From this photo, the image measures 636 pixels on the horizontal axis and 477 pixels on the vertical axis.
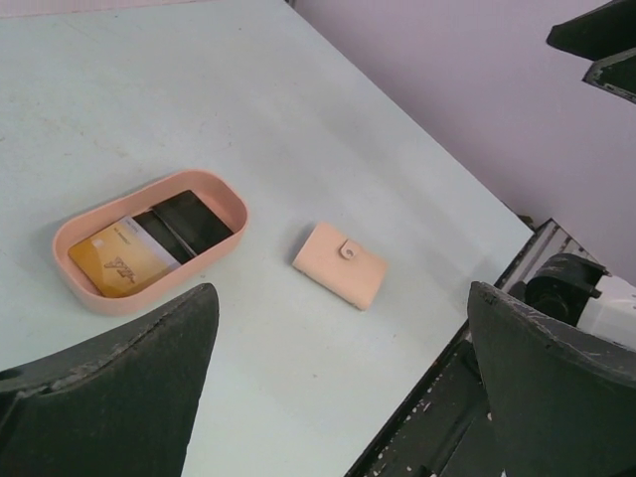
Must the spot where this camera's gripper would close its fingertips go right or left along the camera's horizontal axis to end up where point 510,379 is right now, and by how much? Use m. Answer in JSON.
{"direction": "right", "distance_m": 0.042}

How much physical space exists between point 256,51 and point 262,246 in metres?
0.406

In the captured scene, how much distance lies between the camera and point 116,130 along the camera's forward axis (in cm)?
54.7

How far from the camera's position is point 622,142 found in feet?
2.132

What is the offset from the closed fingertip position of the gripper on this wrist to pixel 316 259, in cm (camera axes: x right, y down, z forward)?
(-1.0, 0.7, 36.4)

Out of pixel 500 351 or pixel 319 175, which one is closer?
pixel 500 351

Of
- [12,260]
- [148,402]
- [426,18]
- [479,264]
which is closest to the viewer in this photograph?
[148,402]

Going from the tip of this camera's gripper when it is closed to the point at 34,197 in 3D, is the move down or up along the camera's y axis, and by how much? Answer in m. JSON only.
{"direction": "up", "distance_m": 0.061}

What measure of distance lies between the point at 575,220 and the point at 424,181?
304 mm

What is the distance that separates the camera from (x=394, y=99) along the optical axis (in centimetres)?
89.0

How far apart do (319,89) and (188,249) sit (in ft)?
1.357

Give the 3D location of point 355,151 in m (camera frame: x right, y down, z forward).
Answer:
(0.061, -0.140, 0.689)

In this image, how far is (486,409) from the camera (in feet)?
1.630

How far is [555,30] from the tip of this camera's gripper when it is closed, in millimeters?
322

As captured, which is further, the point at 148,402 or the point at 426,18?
the point at 426,18

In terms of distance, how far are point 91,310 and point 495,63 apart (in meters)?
0.714

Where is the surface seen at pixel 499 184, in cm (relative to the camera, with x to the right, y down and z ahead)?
(35.9, -10.7, 82.0)

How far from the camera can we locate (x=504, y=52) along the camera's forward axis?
2.322 ft

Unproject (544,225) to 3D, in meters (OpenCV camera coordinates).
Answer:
(0.432, -0.026, 0.785)

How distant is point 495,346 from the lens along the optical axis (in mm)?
119

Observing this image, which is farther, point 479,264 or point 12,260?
point 479,264

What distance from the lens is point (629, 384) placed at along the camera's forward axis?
0.061 meters

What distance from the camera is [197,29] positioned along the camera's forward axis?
2.372 ft

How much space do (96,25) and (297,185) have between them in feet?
1.249

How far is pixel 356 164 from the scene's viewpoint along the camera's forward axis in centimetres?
67.1

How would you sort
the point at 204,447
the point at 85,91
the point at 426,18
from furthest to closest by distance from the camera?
the point at 426,18
the point at 85,91
the point at 204,447

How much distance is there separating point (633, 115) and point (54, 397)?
31.35 inches
